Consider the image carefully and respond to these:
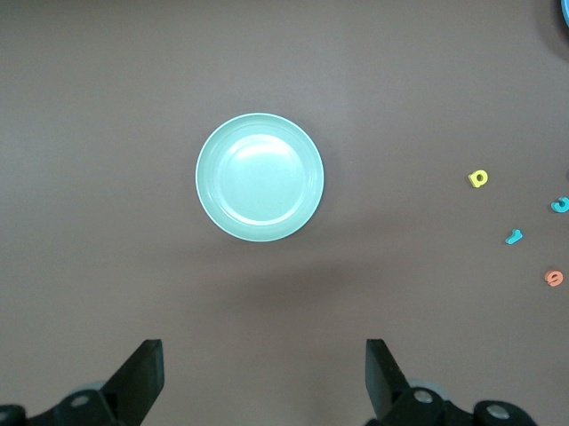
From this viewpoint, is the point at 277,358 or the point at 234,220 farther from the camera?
the point at 277,358

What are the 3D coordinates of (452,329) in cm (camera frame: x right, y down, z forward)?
(28.6, 19.5, 59.1)

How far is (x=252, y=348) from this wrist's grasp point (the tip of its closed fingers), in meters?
0.47

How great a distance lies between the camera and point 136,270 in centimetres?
57.8

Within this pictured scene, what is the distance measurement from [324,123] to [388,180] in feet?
0.45

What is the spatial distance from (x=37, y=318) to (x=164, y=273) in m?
0.24

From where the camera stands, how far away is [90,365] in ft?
1.98

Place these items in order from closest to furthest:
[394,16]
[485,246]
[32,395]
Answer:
1. [394,16]
2. [485,246]
3. [32,395]

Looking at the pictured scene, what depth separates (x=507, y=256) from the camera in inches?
22.49

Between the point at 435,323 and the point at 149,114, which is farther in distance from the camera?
the point at 435,323

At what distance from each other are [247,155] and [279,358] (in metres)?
0.35

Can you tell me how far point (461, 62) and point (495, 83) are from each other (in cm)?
6.3

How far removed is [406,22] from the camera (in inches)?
20.39

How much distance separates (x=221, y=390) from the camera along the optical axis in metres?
0.61

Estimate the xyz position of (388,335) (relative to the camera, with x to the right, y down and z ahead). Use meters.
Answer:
(0.175, 0.206, 0.592)

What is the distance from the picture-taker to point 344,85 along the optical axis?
1.746 ft

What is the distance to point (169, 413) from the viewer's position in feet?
2.02

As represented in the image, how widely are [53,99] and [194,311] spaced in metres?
0.41

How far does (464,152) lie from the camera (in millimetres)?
546

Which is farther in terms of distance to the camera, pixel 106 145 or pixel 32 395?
pixel 32 395

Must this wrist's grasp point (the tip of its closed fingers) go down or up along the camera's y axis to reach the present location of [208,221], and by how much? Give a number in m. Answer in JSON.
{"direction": "up", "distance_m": 0.055}

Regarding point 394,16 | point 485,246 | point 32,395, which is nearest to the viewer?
point 394,16

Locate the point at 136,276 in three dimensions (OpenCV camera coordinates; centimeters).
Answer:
(-25.5, 10.1, 57.9)

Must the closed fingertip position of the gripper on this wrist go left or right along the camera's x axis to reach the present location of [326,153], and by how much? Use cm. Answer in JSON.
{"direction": "right", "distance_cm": 7.3}

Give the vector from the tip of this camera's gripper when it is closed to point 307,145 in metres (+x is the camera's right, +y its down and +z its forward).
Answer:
(0.041, -0.171, 0.365)

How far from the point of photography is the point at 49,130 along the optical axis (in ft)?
1.78

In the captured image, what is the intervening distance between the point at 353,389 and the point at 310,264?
241 millimetres
